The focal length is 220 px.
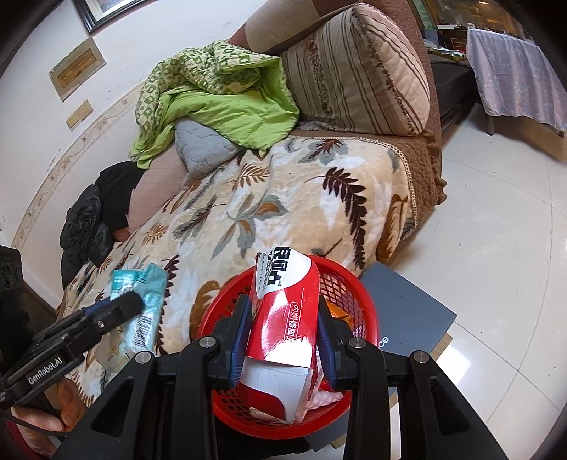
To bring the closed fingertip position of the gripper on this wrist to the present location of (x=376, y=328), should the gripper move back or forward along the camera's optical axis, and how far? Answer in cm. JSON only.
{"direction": "forward", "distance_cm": 3.5}

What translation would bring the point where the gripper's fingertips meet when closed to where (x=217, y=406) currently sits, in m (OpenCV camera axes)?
(-0.064, 0.127, 0.037)

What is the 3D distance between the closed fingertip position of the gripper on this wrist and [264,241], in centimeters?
20.7

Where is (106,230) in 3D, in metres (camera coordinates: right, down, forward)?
(-0.753, -0.060, 0.723)

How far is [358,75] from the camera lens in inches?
13.36

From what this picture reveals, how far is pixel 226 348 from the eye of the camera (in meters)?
0.08

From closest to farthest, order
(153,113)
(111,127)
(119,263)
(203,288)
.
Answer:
(203,288) < (119,263) < (153,113) < (111,127)

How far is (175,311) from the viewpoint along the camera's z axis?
0.31 meters

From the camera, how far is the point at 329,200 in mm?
339

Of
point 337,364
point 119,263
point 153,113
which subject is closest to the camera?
point 337,364

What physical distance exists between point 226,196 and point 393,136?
0.42 metres

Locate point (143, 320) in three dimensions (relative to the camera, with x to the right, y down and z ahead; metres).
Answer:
(-0.102, 0.058, 0.133)

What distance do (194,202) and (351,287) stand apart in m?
0.55

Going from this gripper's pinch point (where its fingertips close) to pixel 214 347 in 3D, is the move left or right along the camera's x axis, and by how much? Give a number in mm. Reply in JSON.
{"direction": "left", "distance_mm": 26}

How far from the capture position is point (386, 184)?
1.143 ft

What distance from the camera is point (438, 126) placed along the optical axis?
38.8 centimetres

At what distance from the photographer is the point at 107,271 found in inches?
24.40

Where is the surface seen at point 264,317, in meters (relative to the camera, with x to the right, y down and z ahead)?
(-0.007, 0.035, 0.097)

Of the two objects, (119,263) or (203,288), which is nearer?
(203,288)

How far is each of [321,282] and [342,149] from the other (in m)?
0.30

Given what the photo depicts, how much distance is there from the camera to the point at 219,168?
712mm

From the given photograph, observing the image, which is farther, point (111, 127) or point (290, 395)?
point (111, 127)

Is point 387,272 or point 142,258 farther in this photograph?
point 142,258

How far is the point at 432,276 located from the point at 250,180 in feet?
1.99

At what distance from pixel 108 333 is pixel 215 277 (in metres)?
0.21

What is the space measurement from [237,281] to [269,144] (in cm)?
48.9

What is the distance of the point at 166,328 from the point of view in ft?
0.97
